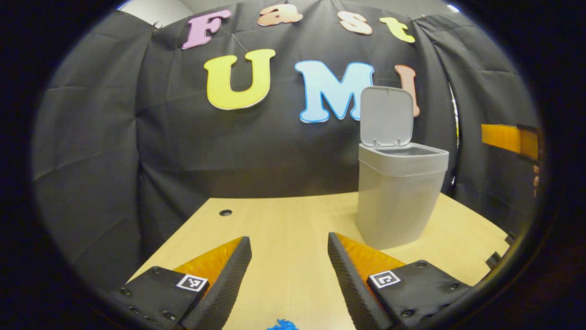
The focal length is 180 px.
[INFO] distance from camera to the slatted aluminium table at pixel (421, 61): Slatted aluminium table not visible
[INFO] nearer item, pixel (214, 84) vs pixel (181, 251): Pixel (181, 251)
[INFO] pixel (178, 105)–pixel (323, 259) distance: 97.4 centimetres
